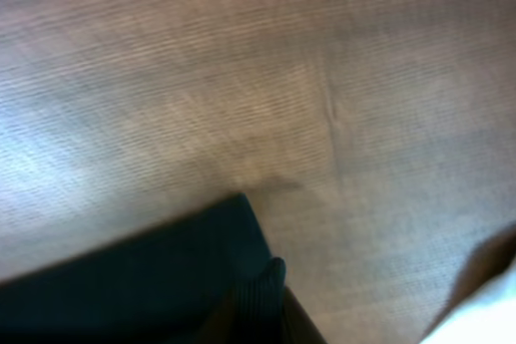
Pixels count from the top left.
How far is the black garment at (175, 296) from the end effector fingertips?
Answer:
8.7 centimeters from the fingertips.
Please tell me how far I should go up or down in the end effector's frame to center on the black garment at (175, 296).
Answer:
Move the gripper 5.2 centimeters down.
